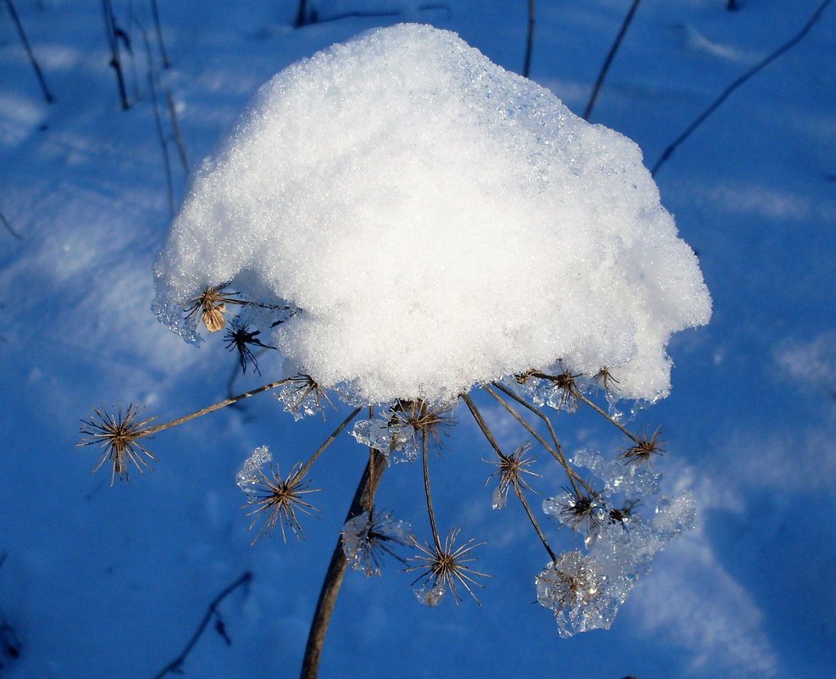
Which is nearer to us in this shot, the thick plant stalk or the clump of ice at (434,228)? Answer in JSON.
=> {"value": "clump of ice"}
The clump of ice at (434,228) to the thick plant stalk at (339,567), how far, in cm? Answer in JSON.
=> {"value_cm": 7.6}
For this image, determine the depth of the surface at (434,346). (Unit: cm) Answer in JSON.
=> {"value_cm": 17.5}
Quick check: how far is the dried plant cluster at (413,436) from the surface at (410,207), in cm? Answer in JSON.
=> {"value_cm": 4.4}
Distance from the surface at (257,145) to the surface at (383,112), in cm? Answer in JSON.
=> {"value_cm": 2.3}
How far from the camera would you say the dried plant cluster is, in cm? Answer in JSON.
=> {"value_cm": 18.9}
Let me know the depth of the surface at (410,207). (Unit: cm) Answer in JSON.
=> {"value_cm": 17.4}
